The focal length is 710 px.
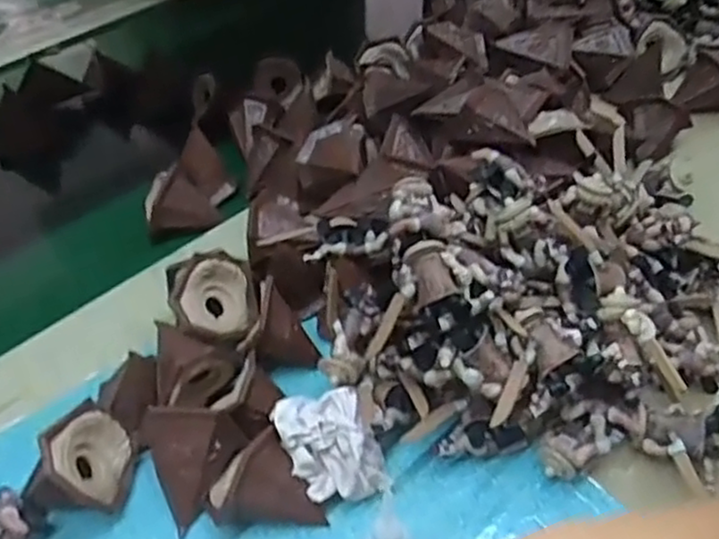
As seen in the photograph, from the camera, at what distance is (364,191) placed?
561 millimetres

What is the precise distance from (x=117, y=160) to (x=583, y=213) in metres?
0.528

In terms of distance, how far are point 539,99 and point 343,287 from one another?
25.8cm

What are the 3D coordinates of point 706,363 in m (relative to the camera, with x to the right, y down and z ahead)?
(0.239, 0.065, 0.478)

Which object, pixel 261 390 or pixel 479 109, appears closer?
pixel 261 390

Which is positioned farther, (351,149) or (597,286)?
(351,149)

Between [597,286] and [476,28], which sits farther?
[476,28]

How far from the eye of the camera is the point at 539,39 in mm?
687

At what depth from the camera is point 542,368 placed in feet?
1.399

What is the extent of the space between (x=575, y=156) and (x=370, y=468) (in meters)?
0.302

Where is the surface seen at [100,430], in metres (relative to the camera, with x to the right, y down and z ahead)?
(-0.161, 0.100, 0.446)

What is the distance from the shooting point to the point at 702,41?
2.606 feet

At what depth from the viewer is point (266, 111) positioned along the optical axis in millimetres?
696

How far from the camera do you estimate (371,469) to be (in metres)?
0.430

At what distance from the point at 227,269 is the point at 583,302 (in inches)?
9.75

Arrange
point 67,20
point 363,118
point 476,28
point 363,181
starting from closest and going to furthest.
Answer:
point 363,181 → point 363,118 → point 476,28 → point 67,20

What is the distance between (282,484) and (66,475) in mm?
123

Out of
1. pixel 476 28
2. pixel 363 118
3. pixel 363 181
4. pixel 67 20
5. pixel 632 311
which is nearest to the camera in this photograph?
pixel 632 311

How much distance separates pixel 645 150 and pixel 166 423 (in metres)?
0.485

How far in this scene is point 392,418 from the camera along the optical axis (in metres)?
0.449

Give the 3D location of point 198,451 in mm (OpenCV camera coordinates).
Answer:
(-96, 109, 428)

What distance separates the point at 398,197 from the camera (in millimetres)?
481

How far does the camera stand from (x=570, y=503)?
0.432 m
